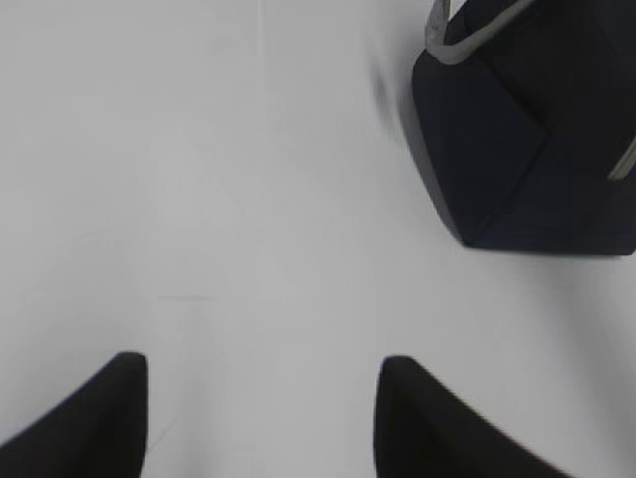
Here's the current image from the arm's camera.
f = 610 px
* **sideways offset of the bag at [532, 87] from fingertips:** 0.184m to the right
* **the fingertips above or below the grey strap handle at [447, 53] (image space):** below
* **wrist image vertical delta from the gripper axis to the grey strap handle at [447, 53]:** 0.046m up
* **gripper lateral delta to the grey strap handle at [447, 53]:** 0.148m to the right
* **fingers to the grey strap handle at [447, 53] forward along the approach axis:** 0.414m
